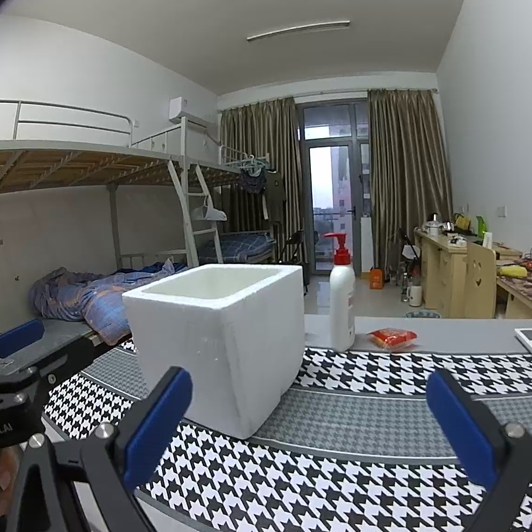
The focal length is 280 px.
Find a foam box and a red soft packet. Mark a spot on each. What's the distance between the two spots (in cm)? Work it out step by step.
Foam box: at (220, 340), depth ≈ 24.3 cm
Red soft packet: at (393, 338), depth ≈ 46.9 cm
Difference in the image plane ≈ 22.8 cm
Depth difference = 46.9 − 24.3 = 22.6 cm
Total distance = √(difference in the image plane² + depth difference²) = √(22.8² + 22.6²) = 32.1 cm
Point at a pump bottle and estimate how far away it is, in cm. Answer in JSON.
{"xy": [341, 298], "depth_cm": 45.7}
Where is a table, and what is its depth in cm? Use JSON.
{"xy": [353, 496], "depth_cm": 20.4}
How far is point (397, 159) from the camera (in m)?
3.472
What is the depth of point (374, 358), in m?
0.452
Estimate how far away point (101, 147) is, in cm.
114.7
